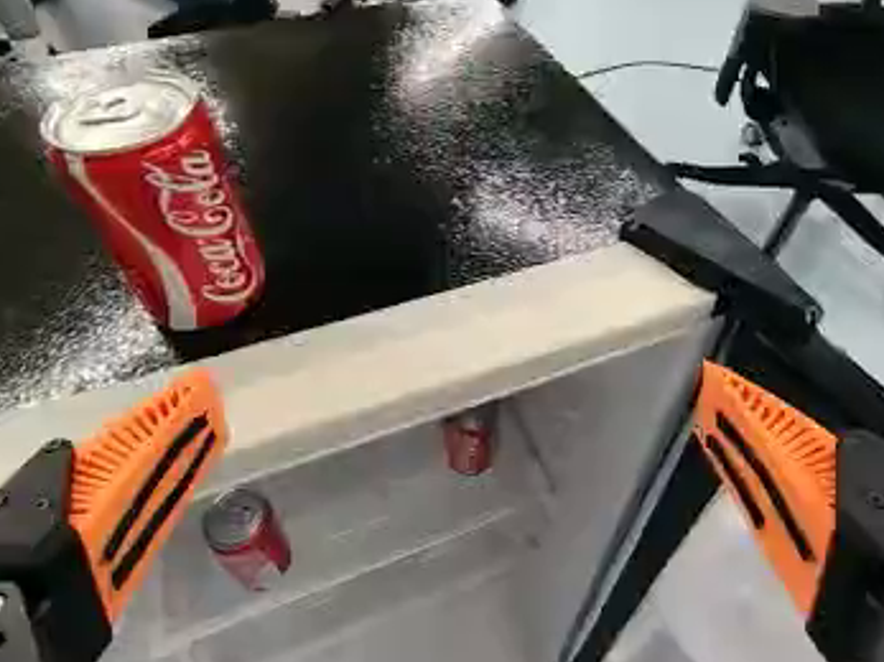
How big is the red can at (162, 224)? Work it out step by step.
True span ≈ 10.3 cm
Endpoints: (113, 88), (200, 327)
Span in the image = √((200 - 113)² + (327 - 88)²) = 254 px
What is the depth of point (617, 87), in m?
2.00
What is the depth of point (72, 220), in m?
0.32
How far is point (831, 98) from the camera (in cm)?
108.4
